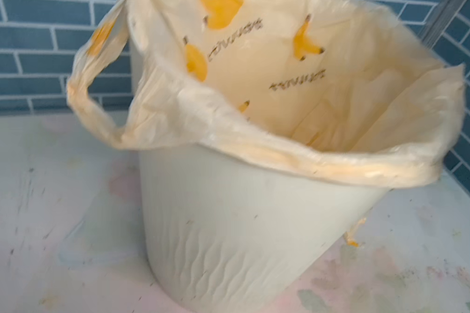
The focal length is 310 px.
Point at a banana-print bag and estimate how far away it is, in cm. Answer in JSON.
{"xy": [288, 74], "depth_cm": 40.3}
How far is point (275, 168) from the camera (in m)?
0.172
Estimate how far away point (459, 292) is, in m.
0.513
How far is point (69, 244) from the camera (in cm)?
42.5
